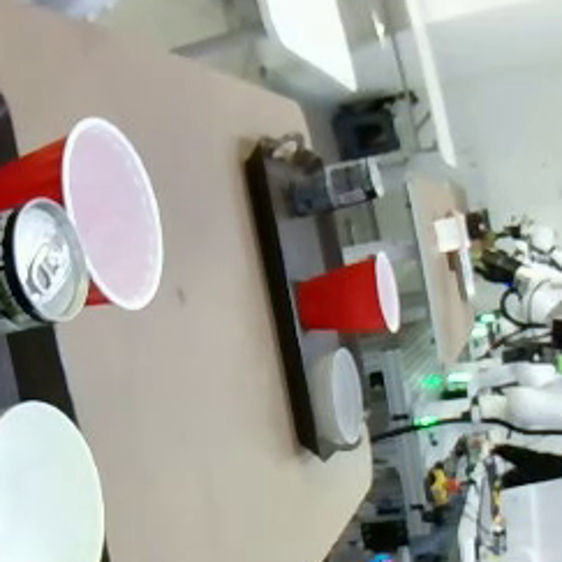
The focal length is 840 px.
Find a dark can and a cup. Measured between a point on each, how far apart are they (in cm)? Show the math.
Dark can: pixel (1, 274), depth ≈ 32.6 cm
Cup: pixel (357, 297), depth ≈ 95.1 cm
Gap in the image plane ≈ 28.6 cm
Depth gap = 95.1 - 32.6 = 62.5 cm
Straight-line distance = √(gap in the image plane² + depth gap²) = √(28.6² + 62.5²) = 68.7 cm
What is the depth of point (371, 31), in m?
4.017
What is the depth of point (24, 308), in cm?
33.4
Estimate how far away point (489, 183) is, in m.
4.768
